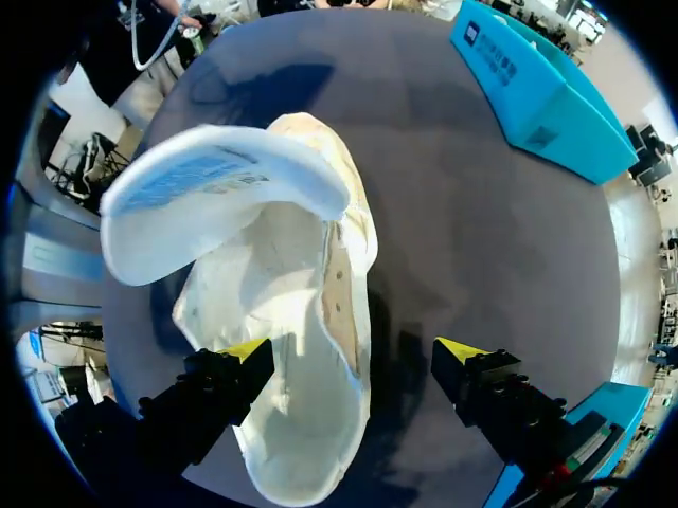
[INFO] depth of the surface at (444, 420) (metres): 0.169
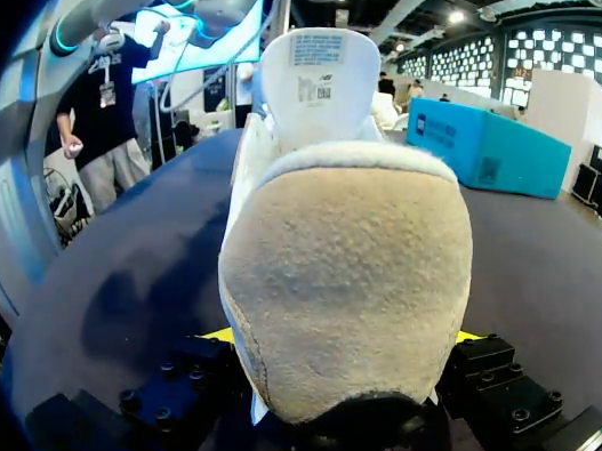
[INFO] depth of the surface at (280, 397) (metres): 0.057
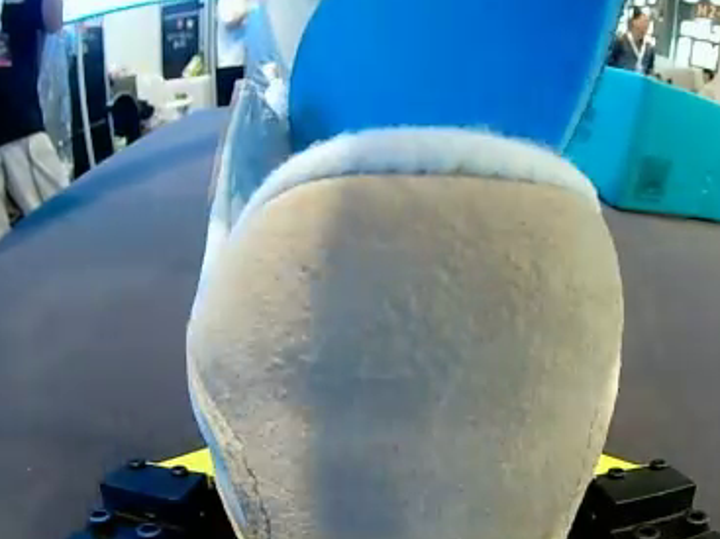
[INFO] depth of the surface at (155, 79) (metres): 3.641
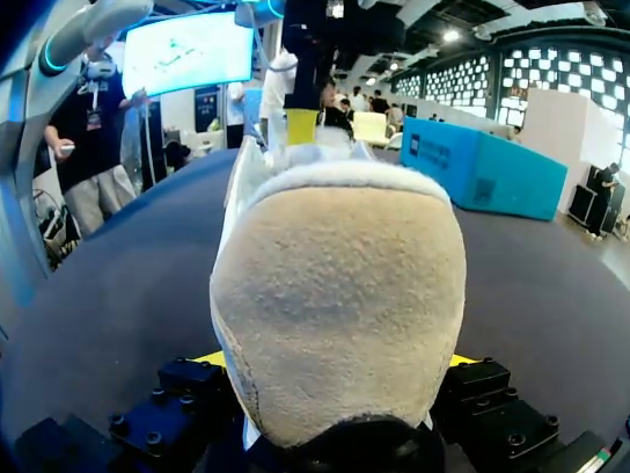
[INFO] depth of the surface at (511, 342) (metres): 0.129
